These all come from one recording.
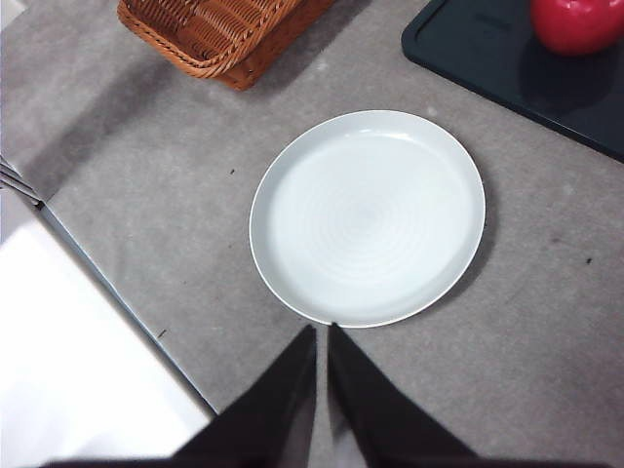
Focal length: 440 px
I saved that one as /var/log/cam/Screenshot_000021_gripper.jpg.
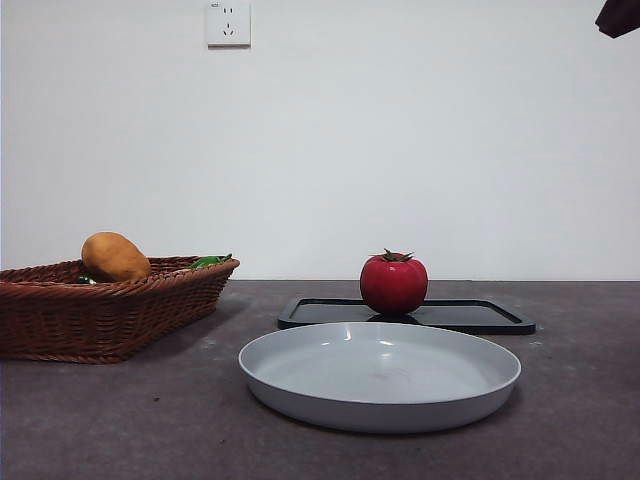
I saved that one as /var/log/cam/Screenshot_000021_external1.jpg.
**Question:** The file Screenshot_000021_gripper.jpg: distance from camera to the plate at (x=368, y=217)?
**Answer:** 35.5 centimetres.

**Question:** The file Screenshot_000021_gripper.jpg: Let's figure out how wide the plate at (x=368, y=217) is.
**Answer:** 18.4 centimetres.

